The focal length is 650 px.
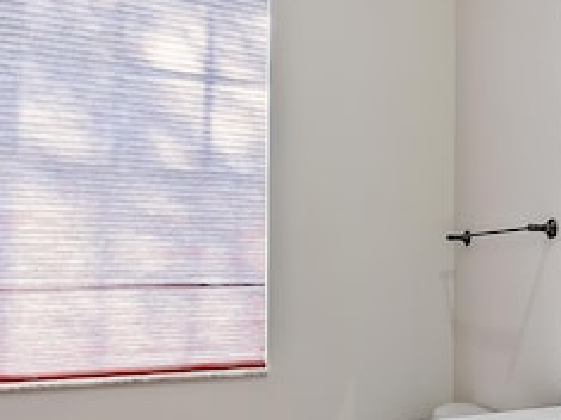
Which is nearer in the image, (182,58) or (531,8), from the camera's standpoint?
(531,8)

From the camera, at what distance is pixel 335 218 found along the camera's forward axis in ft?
8.20

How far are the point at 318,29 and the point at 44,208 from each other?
1115 millimetres

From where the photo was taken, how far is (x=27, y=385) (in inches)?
89.4

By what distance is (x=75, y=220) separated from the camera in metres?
2.34

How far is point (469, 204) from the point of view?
96.7 inches

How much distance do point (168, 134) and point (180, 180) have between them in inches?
6.1

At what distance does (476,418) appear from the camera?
165cm

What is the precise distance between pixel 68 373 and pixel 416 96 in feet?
5.17

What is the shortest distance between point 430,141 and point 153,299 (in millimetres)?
1180

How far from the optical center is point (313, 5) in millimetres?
2567

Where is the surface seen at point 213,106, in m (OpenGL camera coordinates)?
(-0.20, 0.35, -2.46)

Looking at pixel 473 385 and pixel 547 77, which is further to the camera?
pixel 473 385

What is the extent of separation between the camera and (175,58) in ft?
8.05

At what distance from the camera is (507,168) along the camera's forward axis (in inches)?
85.4

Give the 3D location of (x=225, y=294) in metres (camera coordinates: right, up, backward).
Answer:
(-0.17, -0.30, -2.41)

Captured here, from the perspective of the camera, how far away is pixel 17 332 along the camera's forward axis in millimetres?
2294

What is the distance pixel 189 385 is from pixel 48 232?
0.65 metres

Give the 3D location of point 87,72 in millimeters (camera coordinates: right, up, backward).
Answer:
(-570, 420, -2390)

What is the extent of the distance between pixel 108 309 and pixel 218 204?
494 mm

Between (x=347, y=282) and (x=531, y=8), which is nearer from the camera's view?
(x=531, y=8)
